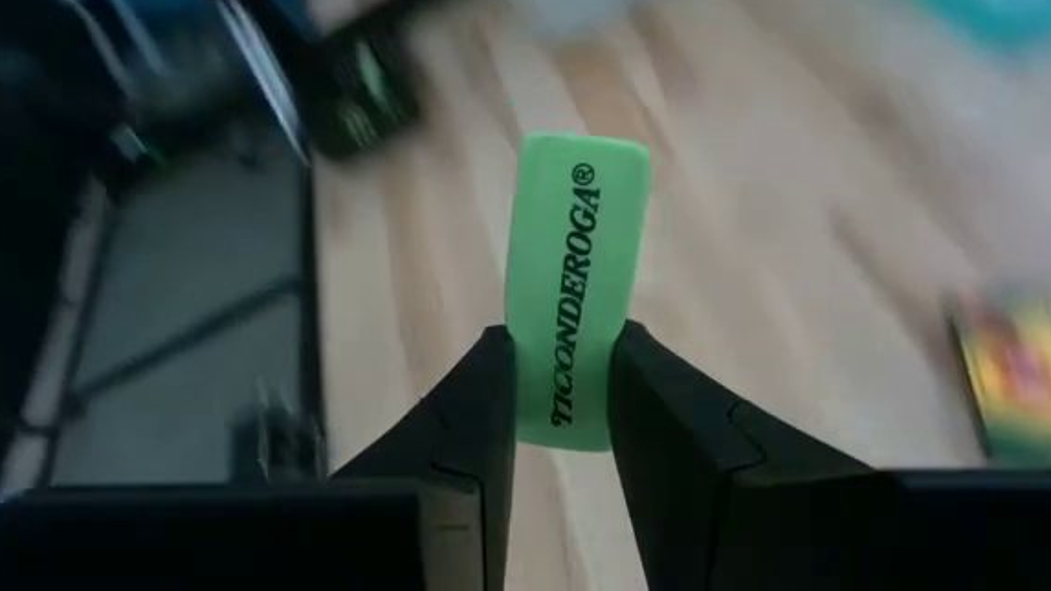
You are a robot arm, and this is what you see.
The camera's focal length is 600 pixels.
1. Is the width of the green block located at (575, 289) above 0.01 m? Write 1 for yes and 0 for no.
1
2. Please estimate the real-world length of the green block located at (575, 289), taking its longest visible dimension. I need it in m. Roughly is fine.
Approximately 0.05 m.
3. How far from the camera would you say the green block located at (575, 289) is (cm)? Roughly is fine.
The depth is 10 cm.
